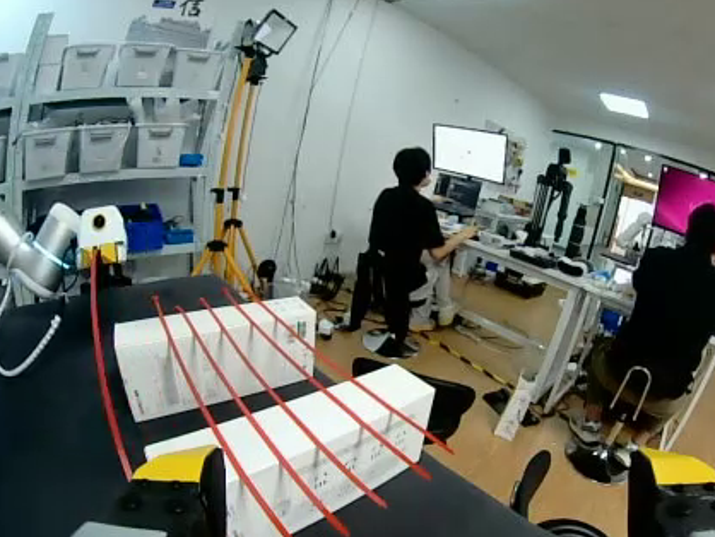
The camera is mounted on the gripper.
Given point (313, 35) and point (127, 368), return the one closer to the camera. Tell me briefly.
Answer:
Point (127, 368) is in front.
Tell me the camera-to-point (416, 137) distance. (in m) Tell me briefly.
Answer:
Around 3.45 m.
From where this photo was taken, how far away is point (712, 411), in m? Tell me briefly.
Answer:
Roughly 1.52 m.
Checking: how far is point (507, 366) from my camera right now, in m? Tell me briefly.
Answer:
The camera is 2.12 m from point (507, 366).
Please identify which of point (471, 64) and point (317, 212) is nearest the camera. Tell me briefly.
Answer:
It's point (317, 212).
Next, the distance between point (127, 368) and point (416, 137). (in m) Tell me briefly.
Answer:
approx 3.52 m
